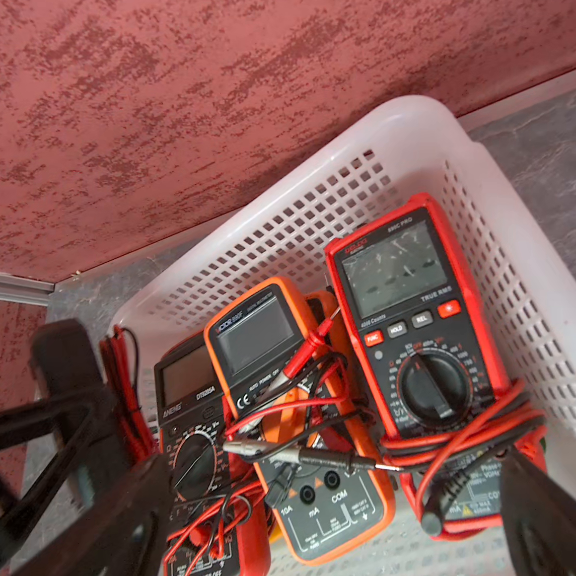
Q1. If this photo were rotated a quarter turn counterclockwise, would the red multimeter at 421,339 end up below or above the orange multimeter at 334,509?
A1. above

Q2. If the orange multimeter at 334,509 and the red multimeter at 421,339 swapped places, would the orange multimeter at 334,509 end up farther right in the picture?
A2. yes

